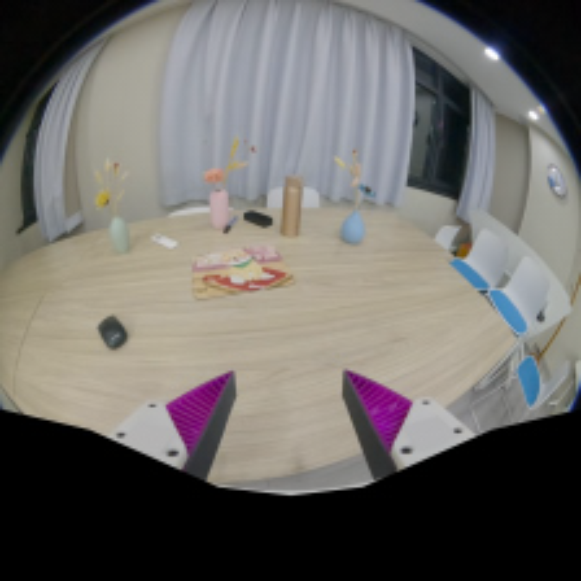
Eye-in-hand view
<question>Which one is closer to the lens, the tan bottle-like container near x=291, y=206 or the mouse near x=112, y=330, in this image?</question>
<answer>mouse</answer>
<question>Which is the more faraway one, the pink bottle near x=219, y=201 or the point at x=206, y=330?</question>
<answer>pink bottle near x=219, y=201</answer>
<question>Please report the distance between the lens and the point at x=343, y=190. Measure in mm. Just the number.</question>
<answer>1433</answer>
<question>Tell me the distance from the viewpoint to the point at x=234, y=177. Measure in mm. Just the number.</question>
<answer>1217</answer>
<question>Which one is deeper in the image, the blue vase near x=354, y=219 or the point at x=255, y=343?</question>
<answer>blue vase near x=354, y=219</answer>
<question>between the point at x=462, y=382 and the point at x=387, y=146 which is further from camera</question>
<answer>point at x=387, y=146</answer>
<question>Does the point at x=343, y=304 sit beyond the 200 mm mark from the camera? Answer yes or no.</question>
<answer>Yes</answer>
<question>How far are the tan bottle-like container near x=291, y=206 and the blue vase near x=354, y=219 from each other (mm)? Just the number.</question>
<answer>220</answer>
